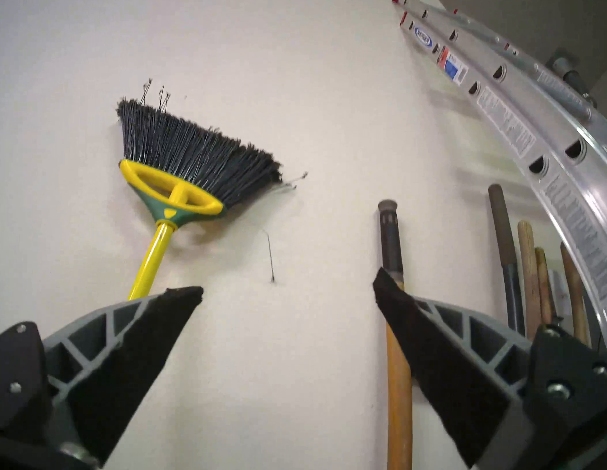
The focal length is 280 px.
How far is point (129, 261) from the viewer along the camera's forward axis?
0.45 metres

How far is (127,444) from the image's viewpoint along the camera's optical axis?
1.095 feet

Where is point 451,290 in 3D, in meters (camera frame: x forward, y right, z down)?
(0.558, 0.298, 0.114)

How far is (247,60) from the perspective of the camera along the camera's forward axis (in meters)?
0.76

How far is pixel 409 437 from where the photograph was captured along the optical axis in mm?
362

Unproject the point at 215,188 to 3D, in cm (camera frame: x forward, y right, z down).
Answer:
(48.8, -15.7, -8.2)

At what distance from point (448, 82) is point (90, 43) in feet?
3.97

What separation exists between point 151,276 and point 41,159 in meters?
0.41

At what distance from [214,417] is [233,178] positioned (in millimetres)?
393

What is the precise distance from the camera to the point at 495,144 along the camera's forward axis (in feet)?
2.74

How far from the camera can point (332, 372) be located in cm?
44.6

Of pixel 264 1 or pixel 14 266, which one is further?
pixel 264 1

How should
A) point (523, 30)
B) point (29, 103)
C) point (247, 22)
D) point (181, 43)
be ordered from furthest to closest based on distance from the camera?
point (523, 30) > point (247, 22) > point (181, 43) > point (29, 103)

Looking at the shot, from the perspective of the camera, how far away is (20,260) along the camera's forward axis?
0.39 metres

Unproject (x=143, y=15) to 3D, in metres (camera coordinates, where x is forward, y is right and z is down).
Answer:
(0.779, -0.542, -0.746)

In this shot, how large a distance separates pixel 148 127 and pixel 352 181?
447mm

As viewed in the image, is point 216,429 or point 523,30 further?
point 523,30

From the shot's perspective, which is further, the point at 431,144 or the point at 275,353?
the point at 431,144

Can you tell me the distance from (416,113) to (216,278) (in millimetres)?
737

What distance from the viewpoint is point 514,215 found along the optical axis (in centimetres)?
70.1

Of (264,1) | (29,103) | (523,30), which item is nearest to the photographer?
(29,103)

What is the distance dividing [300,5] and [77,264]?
1.20 m

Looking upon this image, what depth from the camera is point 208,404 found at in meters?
0.39
